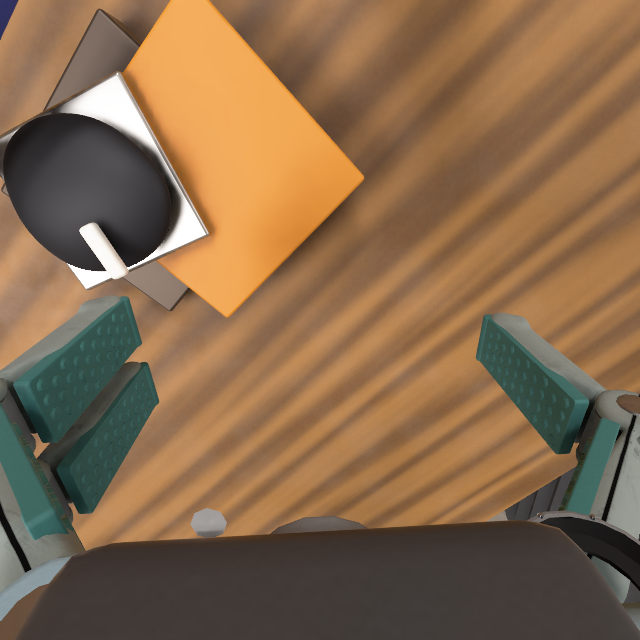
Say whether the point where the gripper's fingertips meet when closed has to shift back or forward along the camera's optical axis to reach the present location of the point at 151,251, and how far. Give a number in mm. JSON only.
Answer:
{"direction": "forward", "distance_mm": 49}

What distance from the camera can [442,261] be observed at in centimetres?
27.0

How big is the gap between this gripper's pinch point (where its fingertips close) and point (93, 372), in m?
0.068

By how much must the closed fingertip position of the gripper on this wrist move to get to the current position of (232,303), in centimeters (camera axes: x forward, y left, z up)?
(7.8, 4.8, 1.8)

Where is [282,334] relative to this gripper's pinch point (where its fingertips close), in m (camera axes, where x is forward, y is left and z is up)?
(0.160, 0.028, -0.003)

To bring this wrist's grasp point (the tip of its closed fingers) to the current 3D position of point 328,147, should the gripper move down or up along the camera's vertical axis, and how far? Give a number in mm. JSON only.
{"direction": "up", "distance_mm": 92}

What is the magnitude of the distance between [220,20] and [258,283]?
0.388 ft

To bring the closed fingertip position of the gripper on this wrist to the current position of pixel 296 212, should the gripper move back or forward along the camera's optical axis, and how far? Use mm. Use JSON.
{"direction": "forward", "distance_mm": 57}

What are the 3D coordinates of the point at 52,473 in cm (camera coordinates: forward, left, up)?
(9.3, 6.8, -3.9)

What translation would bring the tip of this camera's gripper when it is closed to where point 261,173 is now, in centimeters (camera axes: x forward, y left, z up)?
(4.8, 2.7, 8.1)

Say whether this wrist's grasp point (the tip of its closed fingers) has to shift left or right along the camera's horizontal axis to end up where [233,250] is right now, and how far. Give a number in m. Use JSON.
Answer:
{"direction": "left", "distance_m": 0.044}

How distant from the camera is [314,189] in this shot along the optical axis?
0.185 m

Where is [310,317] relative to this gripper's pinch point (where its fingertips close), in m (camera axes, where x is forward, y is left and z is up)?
(0.155, 0.005, 0.011)

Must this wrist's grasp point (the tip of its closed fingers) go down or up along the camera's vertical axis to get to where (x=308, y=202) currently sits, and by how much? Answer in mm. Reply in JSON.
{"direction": "up", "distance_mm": 69}

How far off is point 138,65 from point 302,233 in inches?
4.03

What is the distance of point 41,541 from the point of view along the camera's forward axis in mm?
51

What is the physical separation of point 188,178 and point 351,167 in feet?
0.266

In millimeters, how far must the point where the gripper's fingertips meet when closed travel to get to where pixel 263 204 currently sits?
91

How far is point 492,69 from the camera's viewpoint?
0.219 meters

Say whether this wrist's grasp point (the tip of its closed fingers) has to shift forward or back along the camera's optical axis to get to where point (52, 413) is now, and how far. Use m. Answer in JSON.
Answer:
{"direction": "back", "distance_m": 0.047}
